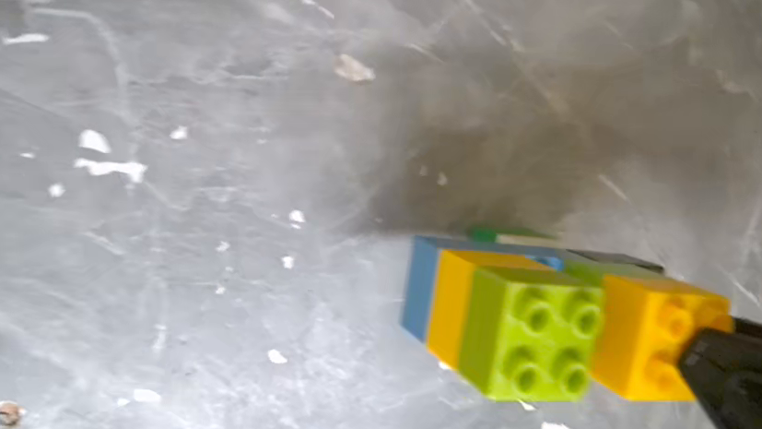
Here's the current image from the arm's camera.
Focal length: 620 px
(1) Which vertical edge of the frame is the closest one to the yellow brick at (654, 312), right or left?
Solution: right
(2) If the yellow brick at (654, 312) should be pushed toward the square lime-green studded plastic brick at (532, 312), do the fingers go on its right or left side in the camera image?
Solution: right
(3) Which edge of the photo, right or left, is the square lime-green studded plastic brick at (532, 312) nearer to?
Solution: right
